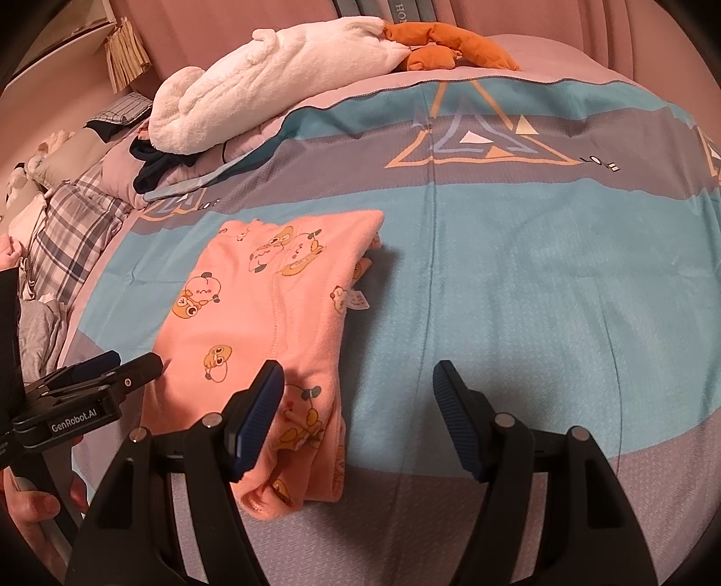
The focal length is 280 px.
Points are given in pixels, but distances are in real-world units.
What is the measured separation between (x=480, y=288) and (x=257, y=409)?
6.05 inches

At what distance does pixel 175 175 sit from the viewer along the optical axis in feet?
1.685

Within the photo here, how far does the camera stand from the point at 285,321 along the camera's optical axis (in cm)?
14.6

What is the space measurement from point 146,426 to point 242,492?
0.392 feet

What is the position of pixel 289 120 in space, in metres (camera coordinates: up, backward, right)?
(0.275, -0.363, -0.113)

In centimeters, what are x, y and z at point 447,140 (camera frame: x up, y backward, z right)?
(19.7, -30.4, 11.0)

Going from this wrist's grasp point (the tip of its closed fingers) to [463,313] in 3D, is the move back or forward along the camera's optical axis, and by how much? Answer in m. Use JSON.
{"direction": "forward", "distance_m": 0.039}

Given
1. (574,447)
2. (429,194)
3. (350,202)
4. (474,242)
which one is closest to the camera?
(574,447)

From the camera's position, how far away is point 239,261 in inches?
8.88

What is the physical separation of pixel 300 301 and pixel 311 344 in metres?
0.026

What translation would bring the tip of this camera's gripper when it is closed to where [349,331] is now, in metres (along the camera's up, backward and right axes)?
(0.012, -0.055, -0.009)

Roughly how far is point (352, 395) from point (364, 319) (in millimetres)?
53

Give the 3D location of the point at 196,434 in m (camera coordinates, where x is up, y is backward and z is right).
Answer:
(-0.042, -0.064, -0.049)

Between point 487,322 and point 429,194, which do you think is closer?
point 487,322

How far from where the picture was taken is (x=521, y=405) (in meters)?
0.123

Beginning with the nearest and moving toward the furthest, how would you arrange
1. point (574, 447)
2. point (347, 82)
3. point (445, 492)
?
point (574, 447) < point (445, 492) < point (347, 82)

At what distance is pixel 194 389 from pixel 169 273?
0.242 m

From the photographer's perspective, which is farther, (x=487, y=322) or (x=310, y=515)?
(x=487, y=322)

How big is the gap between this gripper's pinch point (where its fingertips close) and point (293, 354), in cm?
3.6

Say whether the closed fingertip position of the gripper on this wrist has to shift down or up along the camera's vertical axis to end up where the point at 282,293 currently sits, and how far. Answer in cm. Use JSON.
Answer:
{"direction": "up", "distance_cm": 3.7}

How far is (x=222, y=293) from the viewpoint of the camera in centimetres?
20.7

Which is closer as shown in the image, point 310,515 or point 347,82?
point 310,515

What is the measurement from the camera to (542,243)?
0.178m

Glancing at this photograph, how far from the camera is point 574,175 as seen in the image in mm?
211

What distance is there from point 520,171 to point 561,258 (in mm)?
126

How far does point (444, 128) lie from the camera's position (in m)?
0.320

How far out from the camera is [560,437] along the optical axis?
63 mm
